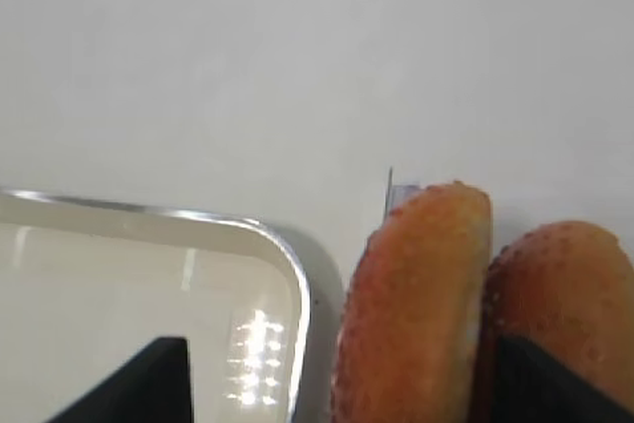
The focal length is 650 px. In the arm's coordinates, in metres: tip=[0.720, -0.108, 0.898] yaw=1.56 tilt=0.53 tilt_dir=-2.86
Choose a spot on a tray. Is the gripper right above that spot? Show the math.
Tray: pixel (150, 359)
Spot straight below the gripper: (343, 376)
Offset right in the picture ≈ -0.028 m
Offset up in the picture ≈ 0.004 m
Picture right, in the arm's axes = (cos(yaw), sin(yaw)) = (cos(1.56), sin(1.56)) = (0.011, 1.000)
Picture up, in the arm's axes = (-sin(yaw), cos(yaw)) = (-1.000, 0.011)
Move = offset right × picture right + offset up × picture up = -0.028 × (0.011, 1.000) + 0.004 × (-1.000, 0.011) = (-0.004, -0.028) m
Target = tip + move = (0.720, -0.108) + (-0.004, -0.028) = (0.716, -0.136) m
Distance to move = √((-0.004)² + (-0.028)²) = 0.028 m
Lined up (within 0.02 m)? 0.028 ≥ 0.02, so no
